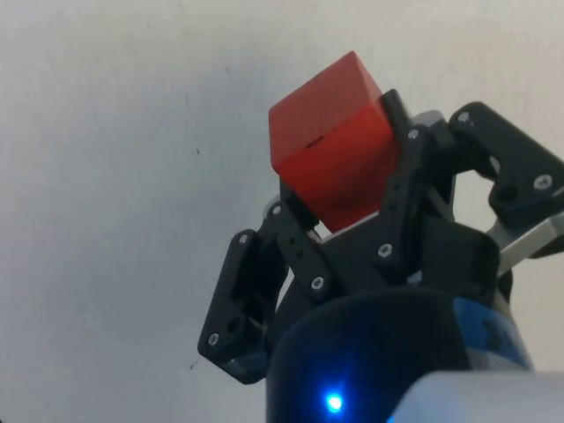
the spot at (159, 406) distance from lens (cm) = 59.1
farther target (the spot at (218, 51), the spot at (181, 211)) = spot at (181, 211)
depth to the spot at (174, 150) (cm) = 41.7
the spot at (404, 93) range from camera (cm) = 39.7
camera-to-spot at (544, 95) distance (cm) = 40.3
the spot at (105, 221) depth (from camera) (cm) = 45.2
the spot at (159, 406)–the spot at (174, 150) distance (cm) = 31.6
